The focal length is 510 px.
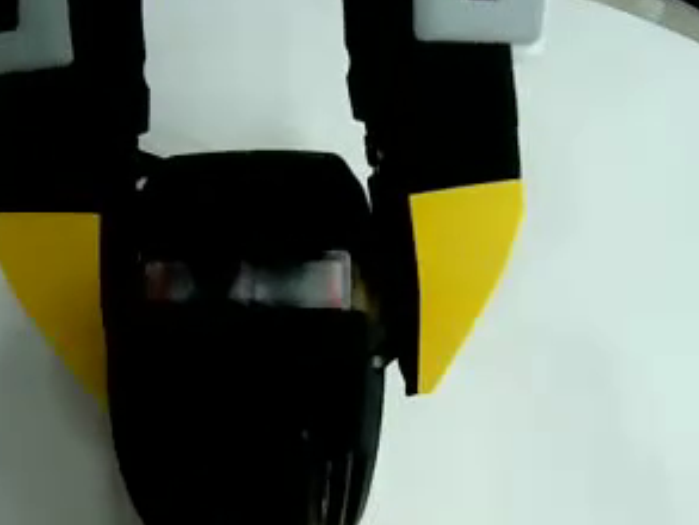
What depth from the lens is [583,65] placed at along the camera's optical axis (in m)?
0.307

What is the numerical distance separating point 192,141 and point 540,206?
0.152 meters

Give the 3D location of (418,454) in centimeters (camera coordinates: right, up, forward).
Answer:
(2.1, -5.4, 13.7)

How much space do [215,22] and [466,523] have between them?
301mm

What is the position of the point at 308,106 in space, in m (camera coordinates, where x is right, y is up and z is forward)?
(-0.017, 0.075, 0.233)

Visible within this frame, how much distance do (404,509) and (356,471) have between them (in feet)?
0.215

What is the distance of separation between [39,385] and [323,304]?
12.1cm

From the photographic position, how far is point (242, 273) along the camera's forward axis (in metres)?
0.070

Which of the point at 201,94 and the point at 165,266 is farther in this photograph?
the point at 201,94

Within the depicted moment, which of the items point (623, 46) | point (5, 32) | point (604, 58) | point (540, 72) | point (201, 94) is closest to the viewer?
point (5, 32)

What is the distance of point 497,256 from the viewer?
8.6cm

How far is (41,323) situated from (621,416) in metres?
0.173

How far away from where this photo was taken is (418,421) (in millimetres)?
144

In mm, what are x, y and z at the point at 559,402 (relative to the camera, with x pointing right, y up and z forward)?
(71, -42, 153)

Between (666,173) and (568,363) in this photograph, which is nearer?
(568,363)

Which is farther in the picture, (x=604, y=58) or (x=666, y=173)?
(x=604, y=58)

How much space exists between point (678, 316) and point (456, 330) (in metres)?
0.151

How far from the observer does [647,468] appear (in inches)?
5.56

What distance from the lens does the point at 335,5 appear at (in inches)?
12.28

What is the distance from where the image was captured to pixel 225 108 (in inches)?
8.99

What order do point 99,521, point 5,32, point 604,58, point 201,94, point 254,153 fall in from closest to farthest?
point 5,32 → point 254,153 → point 99,521 → point 201,94 → point 604,58

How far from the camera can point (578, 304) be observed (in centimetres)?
17.8

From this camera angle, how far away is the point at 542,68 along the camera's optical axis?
291 mm
